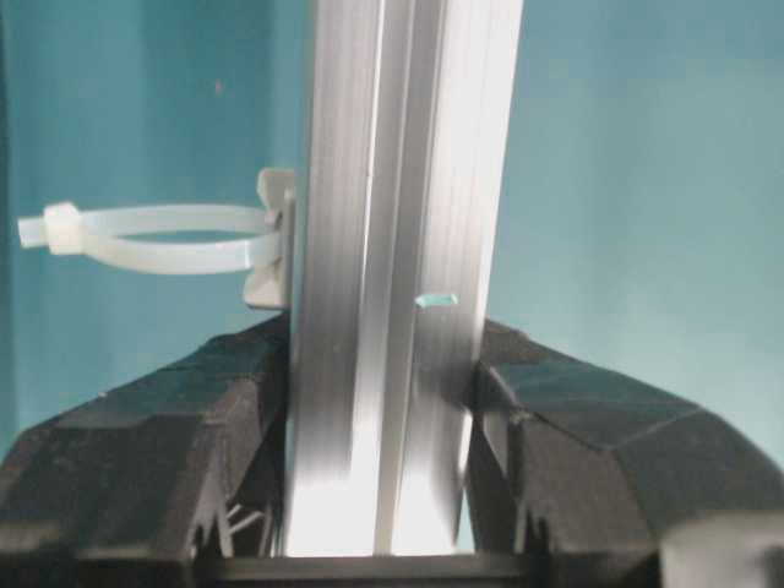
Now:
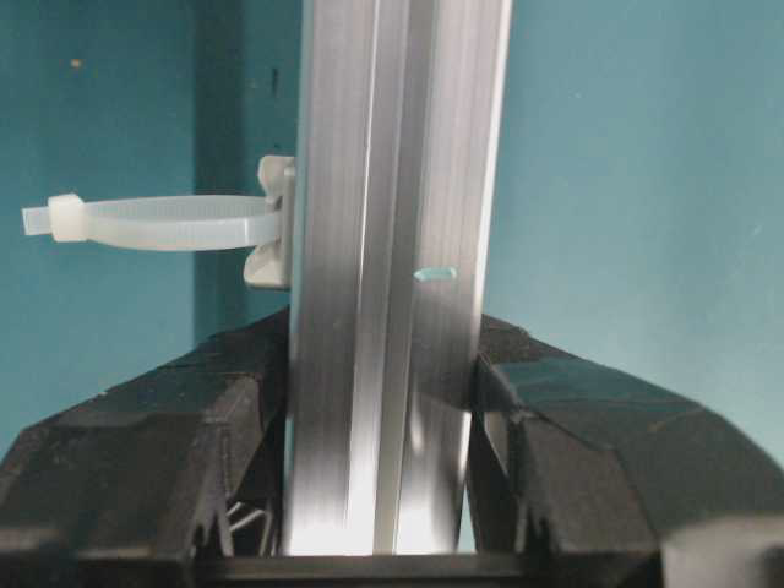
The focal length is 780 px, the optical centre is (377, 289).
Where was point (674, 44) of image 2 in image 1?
[591, 87]
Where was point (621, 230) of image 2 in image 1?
[558, 202]
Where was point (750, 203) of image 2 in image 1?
[639, 187]
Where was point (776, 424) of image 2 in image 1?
[658, 329]
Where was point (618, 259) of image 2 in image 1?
[555, 220]
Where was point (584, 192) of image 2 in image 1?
[535, 178]
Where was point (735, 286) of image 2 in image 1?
[630, 239]
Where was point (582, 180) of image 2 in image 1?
[533, 170]
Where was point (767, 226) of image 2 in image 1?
[650, 201]
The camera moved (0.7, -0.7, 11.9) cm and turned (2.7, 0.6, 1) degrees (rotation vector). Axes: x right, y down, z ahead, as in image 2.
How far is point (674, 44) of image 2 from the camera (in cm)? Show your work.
Same point in image 1: (591, 87)
Lens distortion: small
Without the rotation = (591, 87) rotated by (-2.7, -0.6, -1) degrees = (577, 123)
Parallax in x = 577 − 674 = -97 px
Pixels from centre = 577 − 377 = 200 px
Depth = (focal length × move right − pixels from centre × move ahead) / parallax = (780 × 0.7 − 200 × 11.9) / (-97) = (546 − 2380) / (-97) = -1834 / (-97) = 18.9 cm
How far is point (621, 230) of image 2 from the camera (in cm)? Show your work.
Same point in image 1: (558, 202)
Lens distortion: small
Without the rotation = (558, 202) rotated by (-2.7, -0.6, -1) degrees = (547, 236)
Parallax in x = 547 − 621 = -74 px
Pixels from centre = 547 − 377 = 170 px
Depth = (focal length × move right − pixels from centre × move ahead) / parallax = (780 × 0.7 − 170 × 11.9) / (-74) = (546 − 2023) / (-74) = -1477 / (-74) = 20.0 cm
